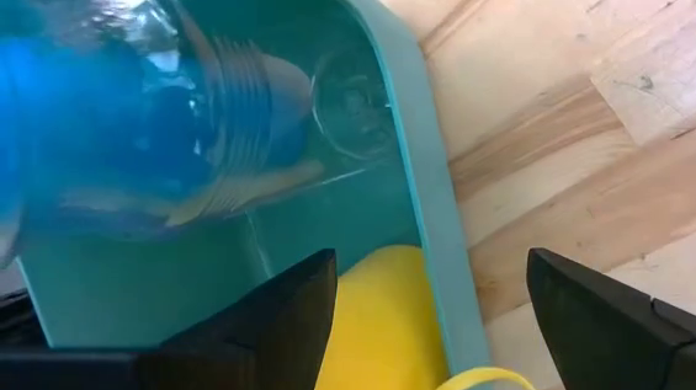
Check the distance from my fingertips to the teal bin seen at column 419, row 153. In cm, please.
4.3 centimeters

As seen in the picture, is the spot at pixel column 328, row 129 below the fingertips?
no

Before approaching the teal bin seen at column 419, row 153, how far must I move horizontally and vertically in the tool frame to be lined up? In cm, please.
0.3 centimeters to the left; 2.1 centimeters up

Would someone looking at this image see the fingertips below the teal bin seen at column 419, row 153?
yes

